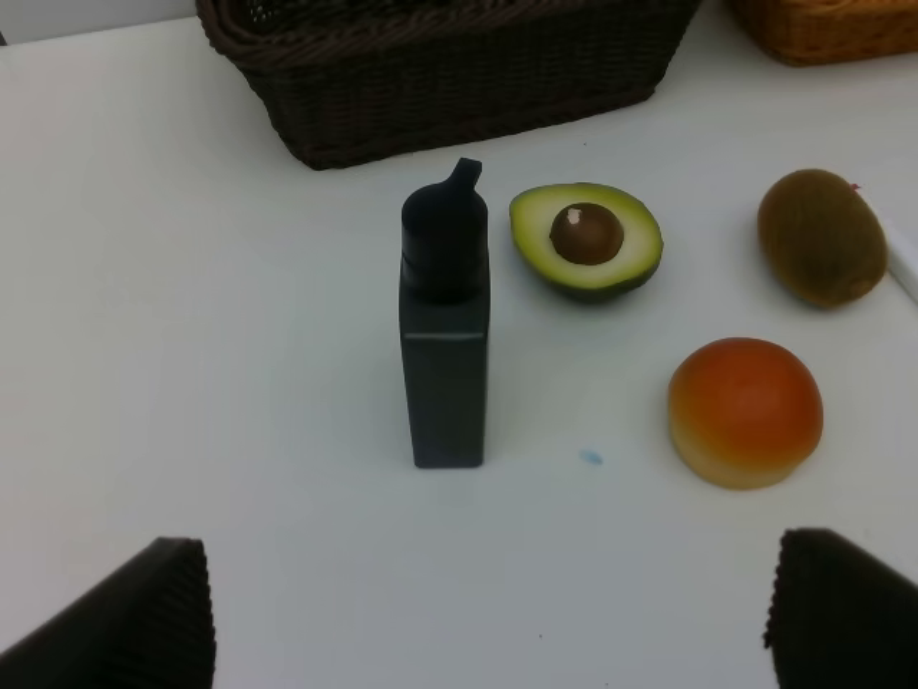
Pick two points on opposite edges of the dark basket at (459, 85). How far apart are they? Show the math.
Actual size ≈ 26.2 cm
Edge pixels: (250, 85), (656, 85)
Size in pixels = 656 − 250 = 406 px
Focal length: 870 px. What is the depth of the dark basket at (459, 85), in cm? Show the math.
Distance = focal length × actual size / size in pixels = 870 × 26.2 / 406 = 56.1 cm
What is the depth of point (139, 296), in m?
0.498
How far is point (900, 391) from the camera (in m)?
0.451
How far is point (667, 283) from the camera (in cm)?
50.0
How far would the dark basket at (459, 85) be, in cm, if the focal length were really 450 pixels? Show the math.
Distance = focal length × actual size / size in pixels = 450 × 26.2 / 406 = 29.0 cm
